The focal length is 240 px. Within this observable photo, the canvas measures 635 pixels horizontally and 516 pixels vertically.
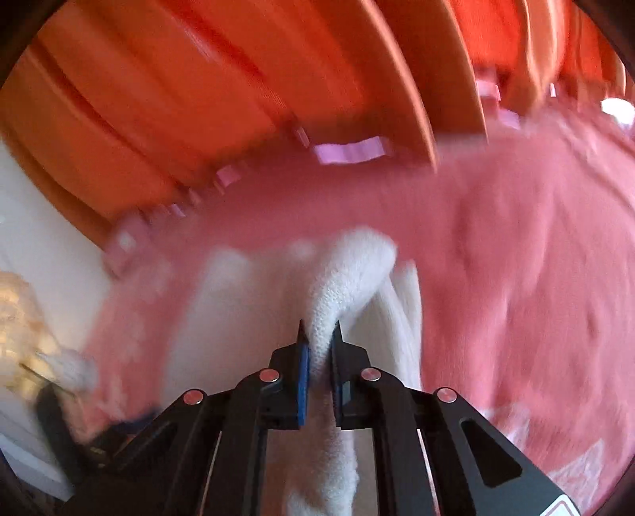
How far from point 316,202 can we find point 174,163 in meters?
0.40

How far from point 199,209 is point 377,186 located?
1.412ft

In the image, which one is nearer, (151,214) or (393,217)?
(393,217)

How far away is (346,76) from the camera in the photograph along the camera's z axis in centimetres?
28.7

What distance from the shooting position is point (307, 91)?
331mm

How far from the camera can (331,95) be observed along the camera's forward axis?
1.070ft

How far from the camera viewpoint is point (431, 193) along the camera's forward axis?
0.891 ft

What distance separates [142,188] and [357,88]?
567 millimetres

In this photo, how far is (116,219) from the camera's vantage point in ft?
1.88

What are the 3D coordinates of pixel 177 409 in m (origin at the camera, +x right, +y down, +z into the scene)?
(-0.045, 0.045, 0.055)

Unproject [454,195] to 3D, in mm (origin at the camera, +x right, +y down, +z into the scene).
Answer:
(153, -79, 255)

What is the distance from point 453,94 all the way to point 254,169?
0.44m

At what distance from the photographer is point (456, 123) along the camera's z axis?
0.28 metres

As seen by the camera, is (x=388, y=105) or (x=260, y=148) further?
(x=260, y=148)

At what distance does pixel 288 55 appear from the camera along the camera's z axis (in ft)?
0.89

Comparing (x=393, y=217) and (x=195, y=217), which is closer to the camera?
(x=393, y=217)

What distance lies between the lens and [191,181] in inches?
21.13
